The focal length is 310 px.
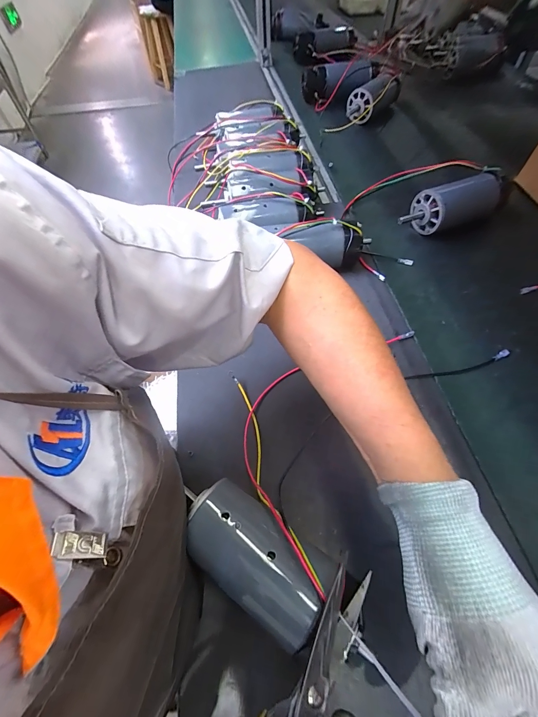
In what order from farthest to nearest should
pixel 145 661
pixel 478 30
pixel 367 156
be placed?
pixel 478 30
pixel 367 156
pixel 145 661

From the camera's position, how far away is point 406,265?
54.3 centimetres

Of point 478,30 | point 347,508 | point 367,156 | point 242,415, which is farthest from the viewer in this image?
point 478,30

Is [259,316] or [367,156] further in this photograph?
[367,156]

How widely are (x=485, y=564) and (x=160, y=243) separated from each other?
0.804ft

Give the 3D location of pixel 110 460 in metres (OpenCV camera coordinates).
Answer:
(-0.089, 0.057, 0.175)

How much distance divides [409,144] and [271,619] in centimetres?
104.4

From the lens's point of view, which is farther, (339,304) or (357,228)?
(357,228)

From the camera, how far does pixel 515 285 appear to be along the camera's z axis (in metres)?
0.508

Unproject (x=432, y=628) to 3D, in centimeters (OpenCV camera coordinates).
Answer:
(7.6, 12.6, 14.5)

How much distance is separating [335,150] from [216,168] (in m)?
0.388

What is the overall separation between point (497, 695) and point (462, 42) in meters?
1.464

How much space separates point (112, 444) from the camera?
0.593 feet

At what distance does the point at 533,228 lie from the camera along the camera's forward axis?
1.885 feet

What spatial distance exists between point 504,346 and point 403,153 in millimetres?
662

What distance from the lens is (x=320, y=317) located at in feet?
0.765

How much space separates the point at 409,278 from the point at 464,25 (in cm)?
100.2

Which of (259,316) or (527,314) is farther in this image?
(527,314)

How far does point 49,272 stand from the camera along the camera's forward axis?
145 mm

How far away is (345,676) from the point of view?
270mm

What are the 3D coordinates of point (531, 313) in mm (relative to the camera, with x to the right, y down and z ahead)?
(409, -70, 485)

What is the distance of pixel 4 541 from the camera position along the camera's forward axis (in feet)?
0.383

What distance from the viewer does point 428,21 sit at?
0.947 metres
